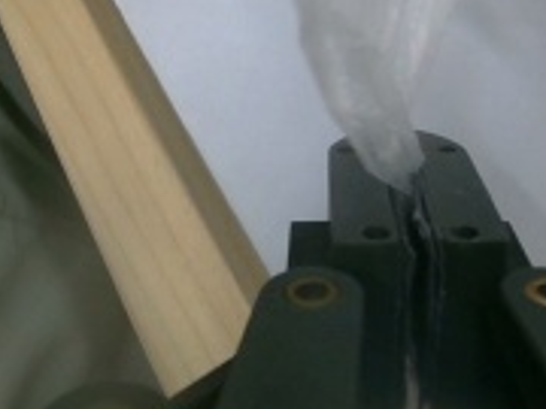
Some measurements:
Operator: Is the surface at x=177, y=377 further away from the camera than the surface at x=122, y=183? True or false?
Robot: false
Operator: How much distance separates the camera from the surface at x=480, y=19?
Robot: approx. 16.0cm
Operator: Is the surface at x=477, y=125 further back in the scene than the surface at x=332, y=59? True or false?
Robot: true
